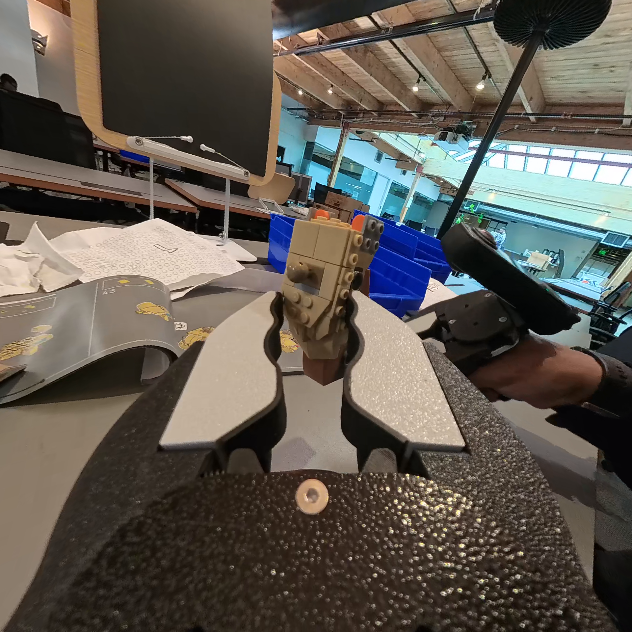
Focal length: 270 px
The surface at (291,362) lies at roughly 28.7 cm from the camera.
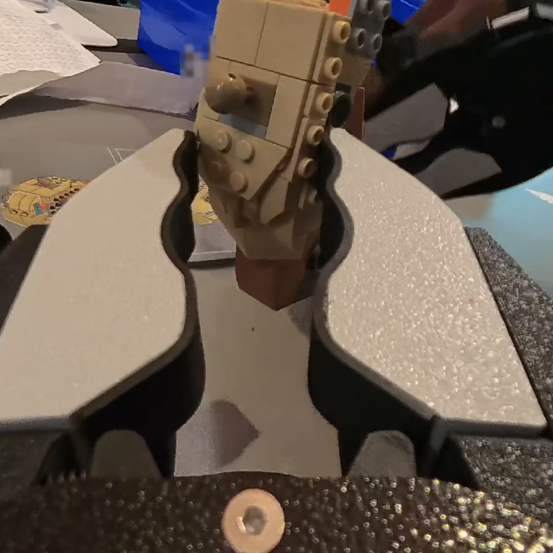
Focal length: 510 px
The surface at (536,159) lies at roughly 24.7 cm from the camera.
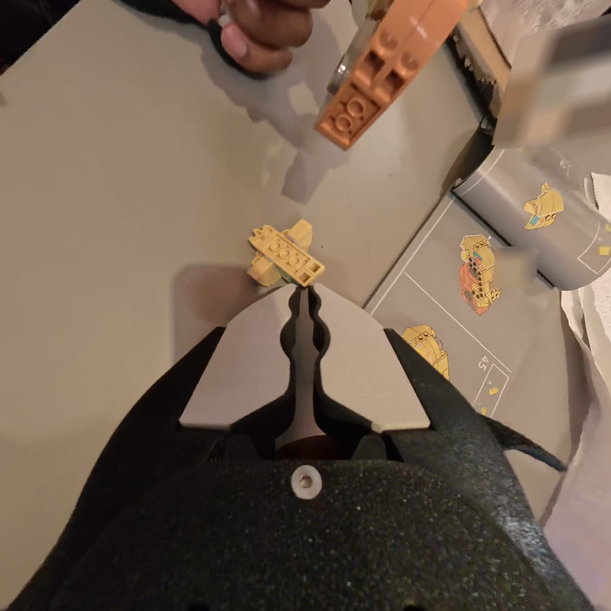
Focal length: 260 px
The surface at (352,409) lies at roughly 6.8 cm from the camera.
